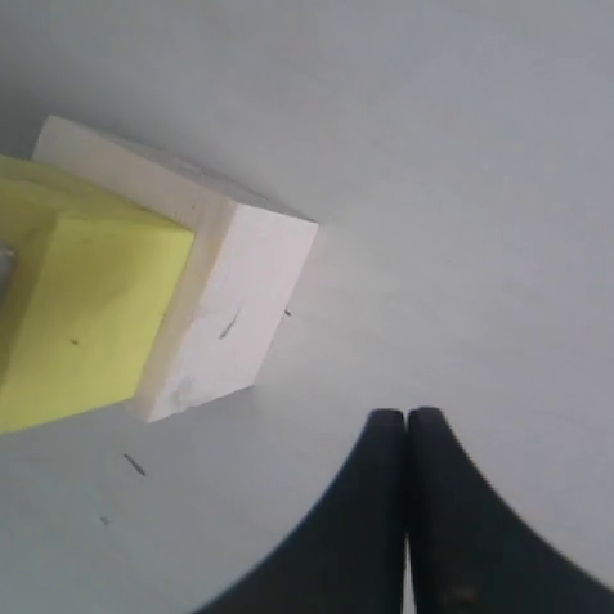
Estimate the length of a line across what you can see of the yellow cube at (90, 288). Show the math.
Real span: about 7.0 cm
Edge pixels: (90, 184), (90, 408)
Span in the image = 408 - 184 = 224 px
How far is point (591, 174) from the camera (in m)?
0.260
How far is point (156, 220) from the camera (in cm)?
19.9
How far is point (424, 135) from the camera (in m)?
0.275
